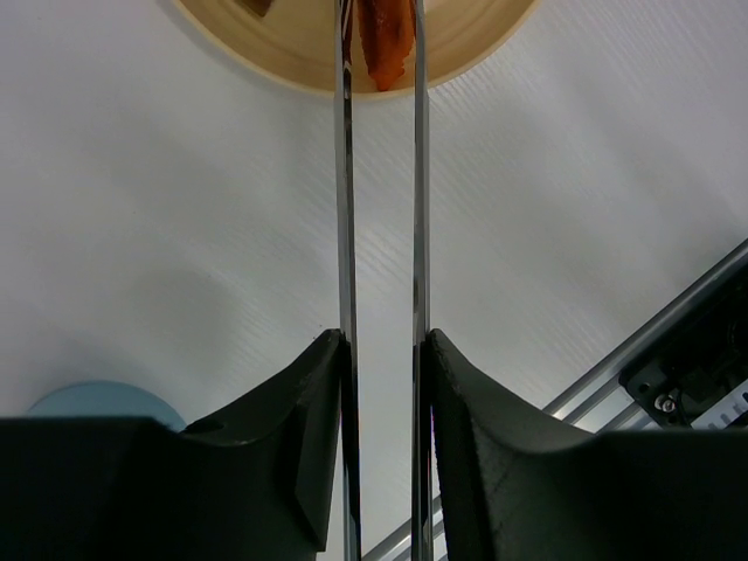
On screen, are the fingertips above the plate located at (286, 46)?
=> No.
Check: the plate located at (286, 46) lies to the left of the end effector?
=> Yes.
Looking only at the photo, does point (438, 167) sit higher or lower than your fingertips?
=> Higher.
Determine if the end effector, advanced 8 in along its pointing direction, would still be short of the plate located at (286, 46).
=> No.
